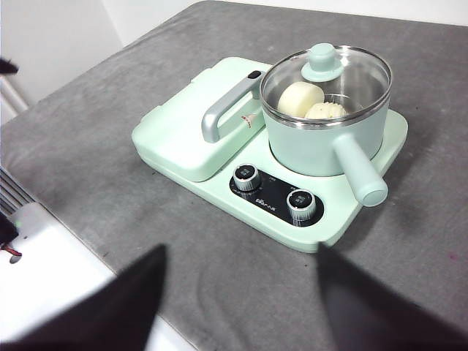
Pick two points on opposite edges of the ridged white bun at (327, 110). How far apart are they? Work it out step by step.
Physical size ≈ 4.4 cm
Edges: (308, 110), (344, 110)
Size in the image = 344 - 308 = 36 px
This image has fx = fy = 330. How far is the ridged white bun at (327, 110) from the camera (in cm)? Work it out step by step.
Depth = focal length * physical size / size in the image = 330 * 4.4 / 36 = 40.3 cm
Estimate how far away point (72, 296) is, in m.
0.44
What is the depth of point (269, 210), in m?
0.40
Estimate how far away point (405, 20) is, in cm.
74.1
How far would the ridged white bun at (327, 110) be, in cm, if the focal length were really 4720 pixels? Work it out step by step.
Depth = focal length * physical size / size in the image = 4720 * 4.4 / 36 = 576.9 cm
